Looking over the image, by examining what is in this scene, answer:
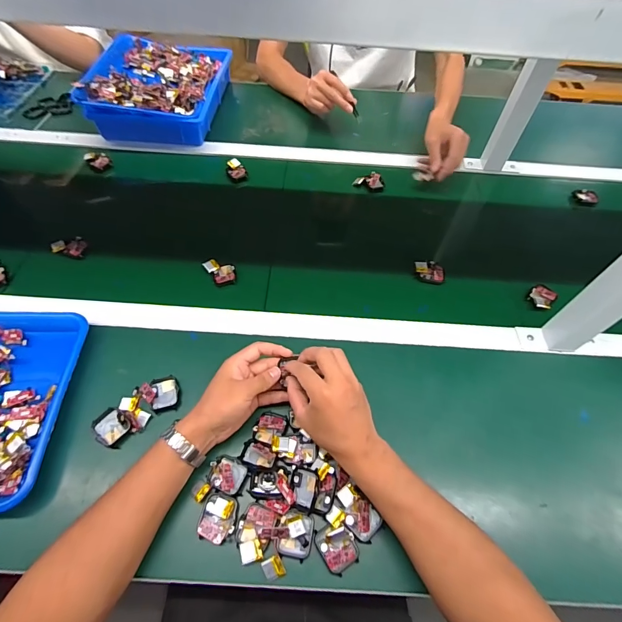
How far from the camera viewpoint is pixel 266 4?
0.864ft

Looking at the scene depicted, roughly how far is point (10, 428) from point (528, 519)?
616mm

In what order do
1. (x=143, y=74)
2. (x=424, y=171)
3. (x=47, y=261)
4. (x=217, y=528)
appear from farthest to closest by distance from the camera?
(x=143, y=74)
(x=424, y=171)
(x=47, y=261)
(x=217, y=528)

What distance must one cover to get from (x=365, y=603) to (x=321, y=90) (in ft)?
3.102

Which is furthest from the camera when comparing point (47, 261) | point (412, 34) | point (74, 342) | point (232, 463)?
point (47, 261)

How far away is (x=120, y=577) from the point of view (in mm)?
348

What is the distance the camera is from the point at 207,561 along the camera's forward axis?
381mm

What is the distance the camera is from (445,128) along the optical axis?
69.4cm

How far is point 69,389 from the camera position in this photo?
46.7 centimetres

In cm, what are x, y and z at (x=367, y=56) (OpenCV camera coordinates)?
(15.0, -67.2, 95.6)

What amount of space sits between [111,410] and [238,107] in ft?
2.486

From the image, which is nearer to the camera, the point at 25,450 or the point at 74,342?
the point at 25,450

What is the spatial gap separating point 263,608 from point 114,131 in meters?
0.887

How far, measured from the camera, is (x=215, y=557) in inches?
15.06

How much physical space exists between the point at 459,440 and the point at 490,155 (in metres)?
0.585

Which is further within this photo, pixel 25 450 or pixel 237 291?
pixel 237 291

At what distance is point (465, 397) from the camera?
0.499 metres

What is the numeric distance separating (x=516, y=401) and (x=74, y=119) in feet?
3.509

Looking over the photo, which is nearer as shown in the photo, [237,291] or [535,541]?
[535,541]

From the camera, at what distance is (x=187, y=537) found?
1.283ft

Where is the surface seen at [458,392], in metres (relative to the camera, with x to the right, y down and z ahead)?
(0.205, 0.113, 0.502)

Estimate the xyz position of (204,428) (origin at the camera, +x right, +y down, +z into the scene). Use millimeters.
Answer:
(-119, 131, 404)

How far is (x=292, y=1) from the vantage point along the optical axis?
0.841 ft
